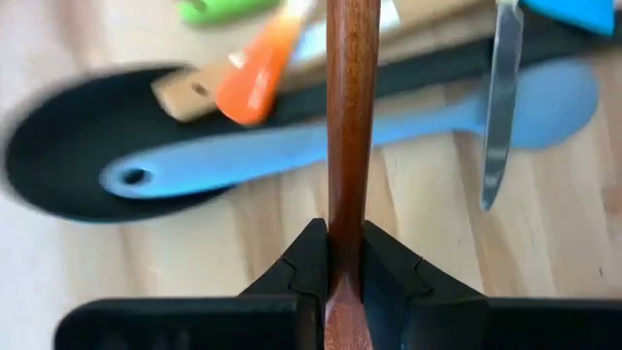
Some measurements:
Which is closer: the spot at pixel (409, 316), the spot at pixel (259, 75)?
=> spot at pixel (409, 316)
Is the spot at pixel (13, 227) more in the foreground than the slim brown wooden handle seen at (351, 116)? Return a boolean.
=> False
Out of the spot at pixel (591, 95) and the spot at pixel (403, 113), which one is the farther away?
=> spot at pixel (591, 95)
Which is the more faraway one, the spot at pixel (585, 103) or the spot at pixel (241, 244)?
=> spot at pixel (585, 103)
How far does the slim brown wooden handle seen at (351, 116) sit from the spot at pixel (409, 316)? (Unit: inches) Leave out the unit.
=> 1.9
